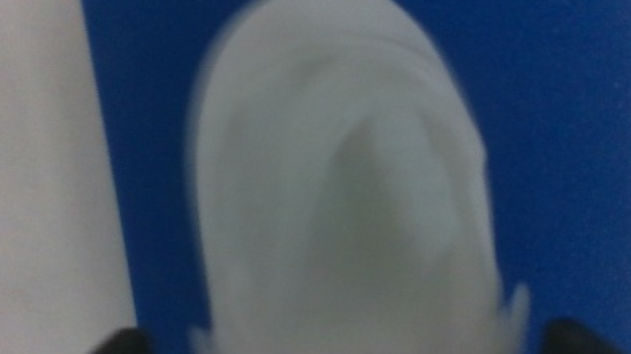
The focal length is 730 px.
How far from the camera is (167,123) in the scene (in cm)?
14.2

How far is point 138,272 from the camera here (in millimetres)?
151

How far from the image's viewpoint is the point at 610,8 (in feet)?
0.414

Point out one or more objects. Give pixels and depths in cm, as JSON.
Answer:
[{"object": "shoe", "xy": [351, 214], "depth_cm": 13.7}, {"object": "mat", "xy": [562, 68], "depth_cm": 12.9}]

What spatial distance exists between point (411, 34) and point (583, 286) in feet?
0.188

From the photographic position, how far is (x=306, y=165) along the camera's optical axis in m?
0.136

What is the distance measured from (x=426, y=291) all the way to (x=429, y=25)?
0.049 m

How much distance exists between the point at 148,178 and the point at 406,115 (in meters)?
0.053

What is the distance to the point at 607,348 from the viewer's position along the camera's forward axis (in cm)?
10.3

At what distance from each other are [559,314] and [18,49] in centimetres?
11.9

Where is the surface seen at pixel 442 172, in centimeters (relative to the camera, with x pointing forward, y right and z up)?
(13.5, 2.3, 0.1)

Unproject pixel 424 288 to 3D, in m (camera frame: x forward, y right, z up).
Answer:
(0.138, 0.021, -0.021)

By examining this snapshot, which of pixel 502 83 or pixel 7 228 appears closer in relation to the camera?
pixel 502 83

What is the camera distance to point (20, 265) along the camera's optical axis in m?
0.161

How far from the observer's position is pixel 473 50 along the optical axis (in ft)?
0.429

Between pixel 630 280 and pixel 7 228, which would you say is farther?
pixel 7 228

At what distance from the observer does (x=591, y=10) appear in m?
0.127
